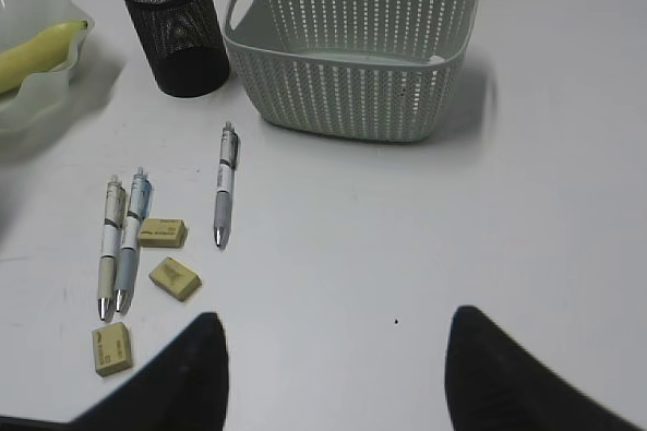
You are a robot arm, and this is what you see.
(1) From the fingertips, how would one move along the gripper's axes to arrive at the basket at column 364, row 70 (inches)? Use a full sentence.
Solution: I can touch the basket at column 364, row 70 with my fingertips by moving 1.0 inches right, 0.9 inches up and 12.7 inches forward.
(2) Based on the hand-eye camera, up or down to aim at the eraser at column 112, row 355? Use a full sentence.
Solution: To be aimed dead at the eraser at column 112, row 355, I should move in my camera view down.
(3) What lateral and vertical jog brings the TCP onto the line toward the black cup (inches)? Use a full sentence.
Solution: Relative to where the gripper currently aims, the black cup lies 5.3 inches left and 1.6 inches up.
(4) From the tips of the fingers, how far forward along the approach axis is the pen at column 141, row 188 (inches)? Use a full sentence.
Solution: Ignoring sideways offset, the pen at column 141, row 188 is ahead of the fingertips along the approach axis by 13.1 inches.
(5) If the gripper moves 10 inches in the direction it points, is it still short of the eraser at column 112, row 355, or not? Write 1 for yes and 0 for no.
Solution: 0
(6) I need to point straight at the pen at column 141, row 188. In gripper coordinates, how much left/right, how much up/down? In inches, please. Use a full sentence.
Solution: The in-plane displacement from the gripper axis to the pen at column 141, row 188 amounts to 6.3 inches left and 2.8 inches down.
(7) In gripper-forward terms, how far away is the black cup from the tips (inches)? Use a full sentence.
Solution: Looking down the gripper's axis, the fingertips are behind the black cup by 16.6 inches.
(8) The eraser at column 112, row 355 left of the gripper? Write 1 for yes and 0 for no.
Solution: 1
